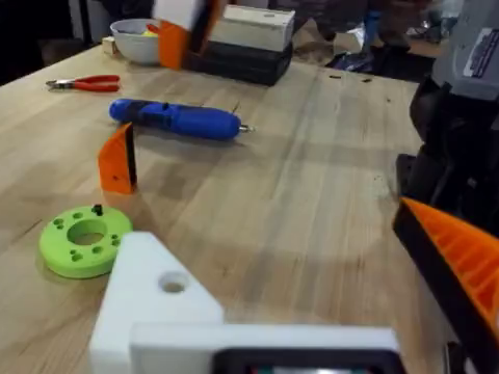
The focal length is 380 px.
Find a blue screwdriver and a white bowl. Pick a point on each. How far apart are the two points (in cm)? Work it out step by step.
Blue screwdriver: at (193, 121), depth: about 56.2 cm
White bowl: at (137, 47), depth: about 79.4 cm
Difference in the image plane: about 23.9 cm
Depth difference = 79.4 - 56.2 = 23.2 cm
Distance = sqrt(difference in the image plane^2 + depth difference^2) = sqrt(23.9^2 + 23.2^2) = 33.3 cm
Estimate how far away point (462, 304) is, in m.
0.16
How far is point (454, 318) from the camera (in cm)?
16.9
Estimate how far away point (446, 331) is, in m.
0.33
